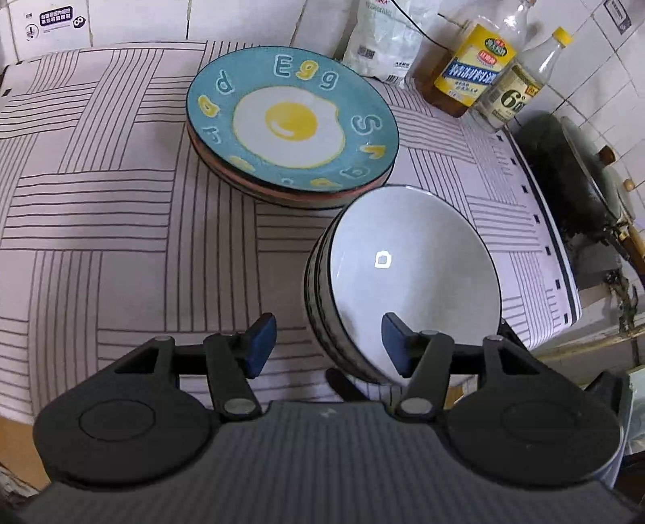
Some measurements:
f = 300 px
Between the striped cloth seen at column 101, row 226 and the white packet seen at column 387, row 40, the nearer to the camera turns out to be the striped cloth.
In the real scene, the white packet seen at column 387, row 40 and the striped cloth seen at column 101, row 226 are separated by 38.4 cm, point to point.
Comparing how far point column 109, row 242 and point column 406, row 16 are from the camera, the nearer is point column 109, row 242.
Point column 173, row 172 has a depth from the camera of 23.3 cm.
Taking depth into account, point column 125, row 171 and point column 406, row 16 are 37.1 cm apart.
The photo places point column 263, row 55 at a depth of 26.9 cm.
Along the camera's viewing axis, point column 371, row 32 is 30.6 cm out.
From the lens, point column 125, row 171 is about 21.7 cm away.
